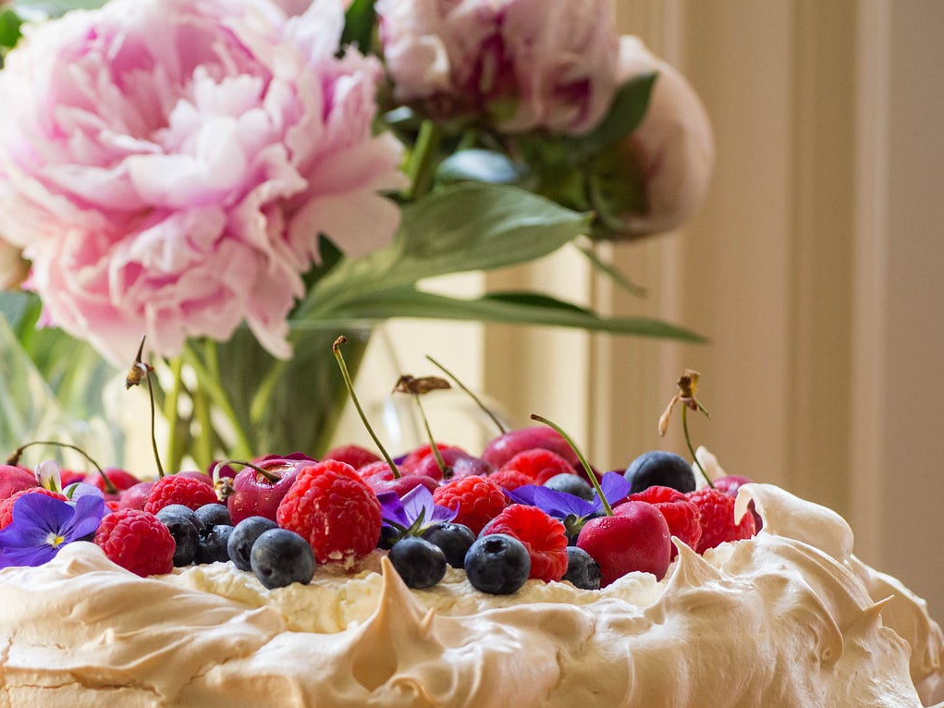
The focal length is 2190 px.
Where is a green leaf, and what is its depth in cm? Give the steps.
Location: (512, 313)
Edges: (315, 319), (703, 338)
Apparent span = sqrt((703 - 315)**2 + (338 - 319)**2) = 388 px
Real span ~ 12.6 cm
Distance from the camera = focal length * real span / apparent span = 2190 * 12.6 / 388 = 71.1 cm
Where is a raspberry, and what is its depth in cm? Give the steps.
Location: (333, 512)
Edges: (297, 477), (372, 549)
Apparent span = sqrt((372 - 297)**2 + (549 - 477)**2) = 104 px
Real span ~ 2.3 cm
Distance from the camera = focal length * real span / apparent span = 2190 * 2.3 / 104 = 48.4 cm
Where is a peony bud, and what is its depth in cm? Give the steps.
Location: (666, 145)
Edges: (643, 43), (670, 226)
Apparent span = sqrt((670 - 643)**2 + (226 - 43)**2) = 185 px
Real span ~ 6.2 cm
Distance from the camera = focal length * real span / apparent span = 2190 * 6.2 / 185 = 73.4 cm
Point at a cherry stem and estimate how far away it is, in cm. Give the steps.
Location: (359, 408)
Edges: (333, 344), (395, 480)
Apparent span = sqrt((395 - 333)**2 + (480 - 344)**2) = 149 px
Real span ~ 3.4 cm
Distance from the camera = focal length * real span / apparent span = 2190 * 3.4 / 149 = 50.0 cm
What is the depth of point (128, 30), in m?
0.618
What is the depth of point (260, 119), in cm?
60.1
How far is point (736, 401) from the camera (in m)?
0.977
